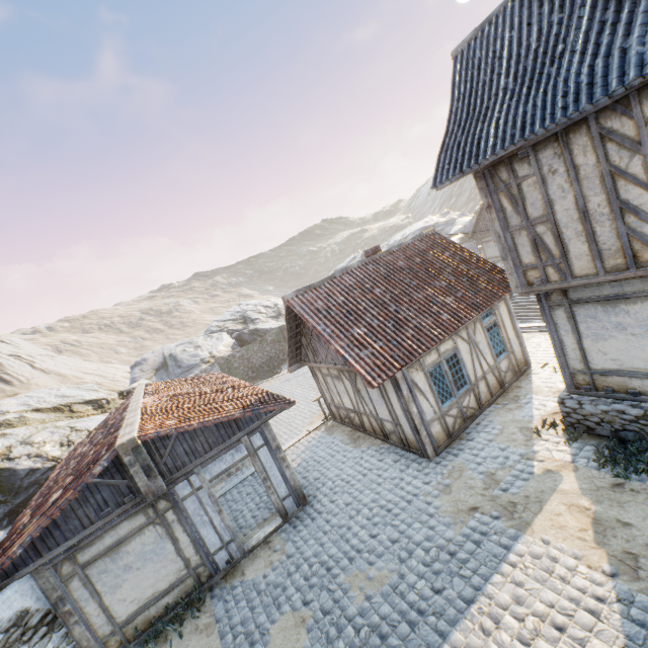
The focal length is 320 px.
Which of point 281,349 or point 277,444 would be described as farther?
point 281,349

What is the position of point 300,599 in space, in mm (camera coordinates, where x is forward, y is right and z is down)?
(7094, -521, 6041)

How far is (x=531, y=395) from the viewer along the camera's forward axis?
34.3 ft

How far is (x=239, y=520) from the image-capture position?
1061cm

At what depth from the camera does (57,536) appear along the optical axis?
7148 millimetres

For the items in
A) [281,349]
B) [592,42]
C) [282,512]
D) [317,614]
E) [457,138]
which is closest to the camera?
[592,42]

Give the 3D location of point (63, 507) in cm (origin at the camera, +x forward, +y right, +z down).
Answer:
(707, -569, 401)

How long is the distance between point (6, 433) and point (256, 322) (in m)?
22.5

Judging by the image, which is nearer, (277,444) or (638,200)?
(638,200)

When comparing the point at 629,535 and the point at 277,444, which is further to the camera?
the point at 277,444

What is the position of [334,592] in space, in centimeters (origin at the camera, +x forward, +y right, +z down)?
(692, 23, 574)

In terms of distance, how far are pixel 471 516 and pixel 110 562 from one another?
27.5 feet

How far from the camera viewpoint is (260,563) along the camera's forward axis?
8531mm

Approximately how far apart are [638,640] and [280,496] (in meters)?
7.63

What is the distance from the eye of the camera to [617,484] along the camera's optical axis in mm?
6582

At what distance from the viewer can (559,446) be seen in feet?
26.5

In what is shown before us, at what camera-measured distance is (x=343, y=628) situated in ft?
20.2

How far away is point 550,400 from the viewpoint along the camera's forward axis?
983cm

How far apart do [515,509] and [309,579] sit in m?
4.88

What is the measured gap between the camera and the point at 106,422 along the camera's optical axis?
47.4 ft

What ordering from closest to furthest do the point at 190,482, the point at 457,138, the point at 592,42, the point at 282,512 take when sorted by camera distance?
the point at 592,42 → the point at 457,138 → the point at 190,482 → the point at 282,512

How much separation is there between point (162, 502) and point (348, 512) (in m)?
4.86

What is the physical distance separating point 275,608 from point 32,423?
19.7m
